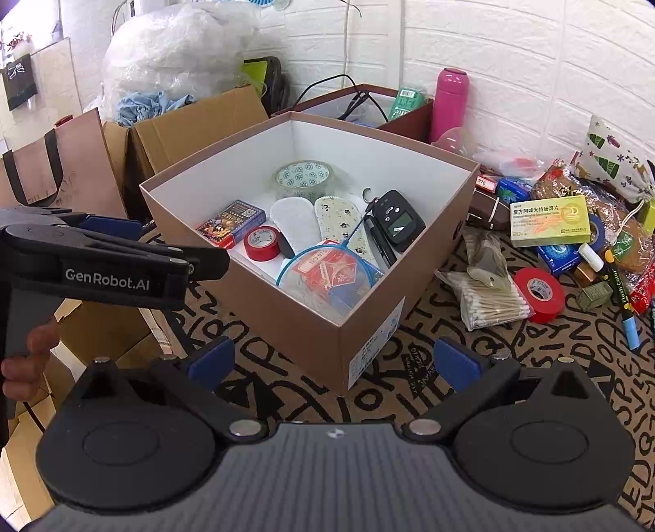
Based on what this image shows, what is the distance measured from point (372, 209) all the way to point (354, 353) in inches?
9.94

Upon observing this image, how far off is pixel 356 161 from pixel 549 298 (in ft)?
1.053

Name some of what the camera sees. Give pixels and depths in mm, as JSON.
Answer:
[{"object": "lettered mat", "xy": [539, 342], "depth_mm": 277}, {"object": "brown box", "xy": [303, 327], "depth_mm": 202}]

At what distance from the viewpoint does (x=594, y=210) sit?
12.87 inches

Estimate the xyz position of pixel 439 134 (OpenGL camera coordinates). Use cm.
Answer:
(20.8, 26.3, -55.4)

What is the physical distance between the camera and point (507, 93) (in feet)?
1.497

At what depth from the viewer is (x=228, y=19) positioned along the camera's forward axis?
1.847ft

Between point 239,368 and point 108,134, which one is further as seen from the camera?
point 108,134

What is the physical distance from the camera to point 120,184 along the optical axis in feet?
1.800

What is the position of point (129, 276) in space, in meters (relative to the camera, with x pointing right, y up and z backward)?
(-0.075, -0.004, -0.093)

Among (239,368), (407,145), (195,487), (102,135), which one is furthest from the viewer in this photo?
(102,135)

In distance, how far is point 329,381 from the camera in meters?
0.244

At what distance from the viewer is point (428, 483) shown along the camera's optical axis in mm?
40

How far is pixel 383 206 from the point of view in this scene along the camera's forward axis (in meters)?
0.408

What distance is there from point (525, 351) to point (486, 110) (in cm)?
47.7

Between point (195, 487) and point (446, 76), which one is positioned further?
point (446, 76)

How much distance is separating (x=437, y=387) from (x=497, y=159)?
0.391 metres

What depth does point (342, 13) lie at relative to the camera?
0.561m
